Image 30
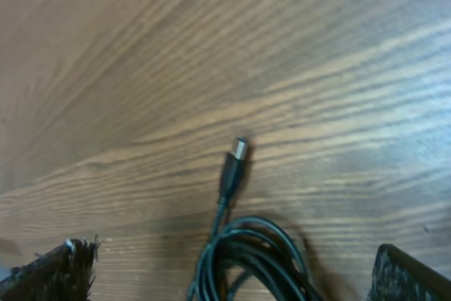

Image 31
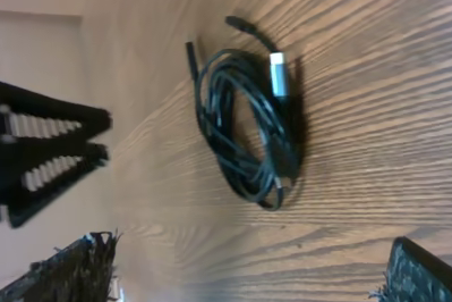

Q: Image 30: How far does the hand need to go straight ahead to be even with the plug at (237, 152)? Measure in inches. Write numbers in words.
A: Six inches
